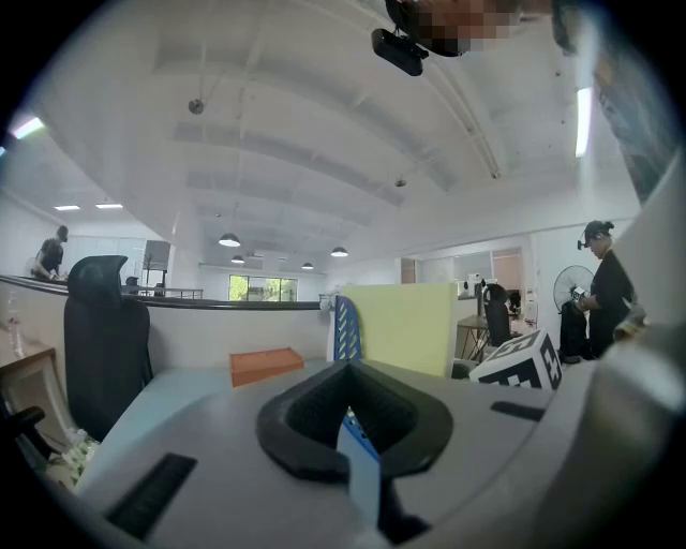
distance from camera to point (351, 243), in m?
~5.954 meters

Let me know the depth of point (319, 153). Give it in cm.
~267.8 centimeters

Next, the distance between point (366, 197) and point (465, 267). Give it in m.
~3.728 meters

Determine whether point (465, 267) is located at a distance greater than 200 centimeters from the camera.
Yep

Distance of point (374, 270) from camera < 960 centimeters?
Yep

